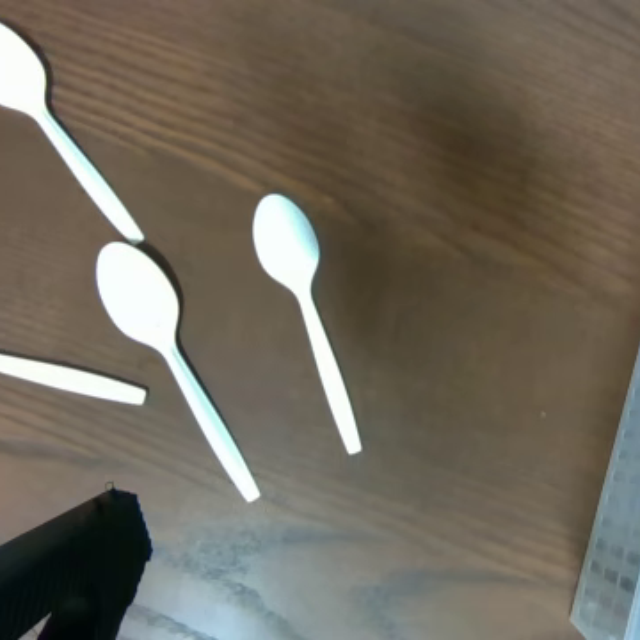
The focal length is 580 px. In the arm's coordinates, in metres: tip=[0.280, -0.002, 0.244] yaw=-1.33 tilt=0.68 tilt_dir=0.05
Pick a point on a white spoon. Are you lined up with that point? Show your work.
White spoon: pixel (287, 246)
Going straight down, the gripper lands at: (338, 463)
Offset right in the image ≈ -0.037 m
Offset up in the image ≈ 0.131 m
Image right, in the arm's axes = (cos(yaw), sin(yaw)) = (cos(-1.33), sin(-1.33)) = (0.238, -0.971)
Image up, in the arm's axes = (-sin(yaw), cos(yaw)) = (0.971, 0.238)
Move = offset right · image right + offset up · image up = -0.037 · (0.238, -0.971) + 0.131 · (0.971, 0.238) = (0.118, 0.067) m
Goal = tip + move = (0.280, -0.002) + (0.118, 0.067) = (0.398, 0.065) m
Length of the move = √(0.118² + 0.067²) = 0.136 m
Lined up (within 0.02 m)? 0.136 ≥ 0.02, so no
